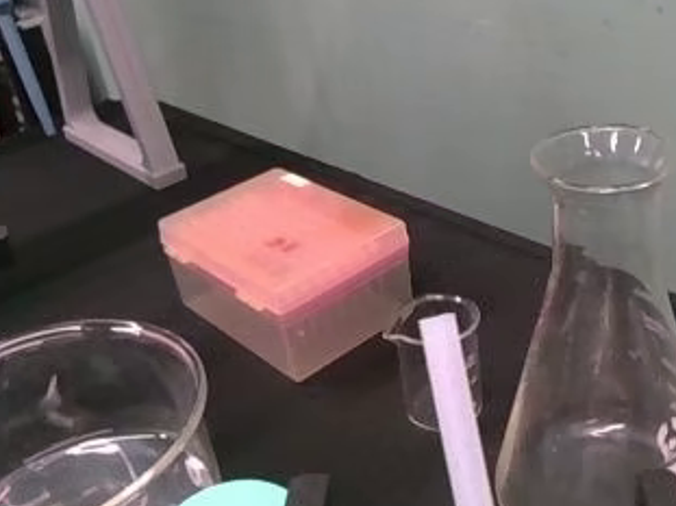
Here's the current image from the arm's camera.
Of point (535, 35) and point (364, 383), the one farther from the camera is point (535, 35).
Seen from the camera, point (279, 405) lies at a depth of 0.414 meters.
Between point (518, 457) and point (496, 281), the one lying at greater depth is point (496, 281).
